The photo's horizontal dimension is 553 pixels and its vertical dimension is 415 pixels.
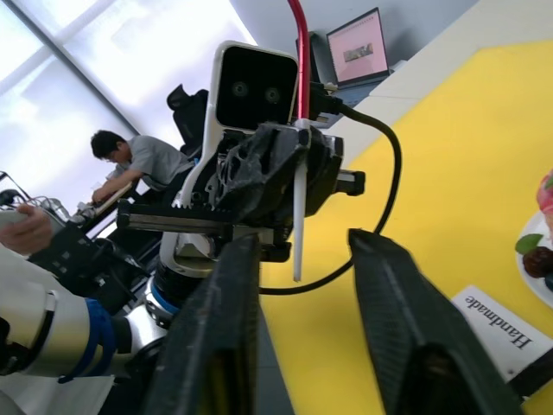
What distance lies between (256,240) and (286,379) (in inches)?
10.21

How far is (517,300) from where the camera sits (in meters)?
0.227

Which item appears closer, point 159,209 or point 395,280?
point 395,280

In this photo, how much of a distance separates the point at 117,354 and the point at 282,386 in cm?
15.1

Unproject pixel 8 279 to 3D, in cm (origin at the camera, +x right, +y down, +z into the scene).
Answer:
(-20.7, 5.8, 25.7)

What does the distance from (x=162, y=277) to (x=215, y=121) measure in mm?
156

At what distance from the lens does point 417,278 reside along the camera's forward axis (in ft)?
0.229

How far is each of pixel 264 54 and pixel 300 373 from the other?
25.7 cm

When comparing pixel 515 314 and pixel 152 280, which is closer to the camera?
pixel 515 314

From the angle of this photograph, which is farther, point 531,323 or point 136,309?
point 136,309

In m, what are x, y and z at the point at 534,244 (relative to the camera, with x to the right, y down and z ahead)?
(0.183, 0.028, 0.237)

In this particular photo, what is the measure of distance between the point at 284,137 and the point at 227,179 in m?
0.058

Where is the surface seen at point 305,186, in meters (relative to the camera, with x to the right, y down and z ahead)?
(0.008, -0.005, 0.098)

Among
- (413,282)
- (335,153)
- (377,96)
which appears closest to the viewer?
(413,282)

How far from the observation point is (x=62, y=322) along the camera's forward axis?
26.8 centimetres

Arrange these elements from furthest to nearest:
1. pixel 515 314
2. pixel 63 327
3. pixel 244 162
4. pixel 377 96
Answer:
1. pixel 377 96
2. pixel 63 327
3. pixel 515 314
4. pixel 244 162

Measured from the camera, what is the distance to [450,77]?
544 millimetres

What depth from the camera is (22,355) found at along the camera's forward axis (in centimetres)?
24.3

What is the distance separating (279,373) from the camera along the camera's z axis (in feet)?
1.024

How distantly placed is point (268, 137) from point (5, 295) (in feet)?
0.849

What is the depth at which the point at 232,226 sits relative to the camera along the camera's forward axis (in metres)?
0.149

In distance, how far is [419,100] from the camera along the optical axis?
550 millimetres

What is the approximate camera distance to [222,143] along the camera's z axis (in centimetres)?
17.6
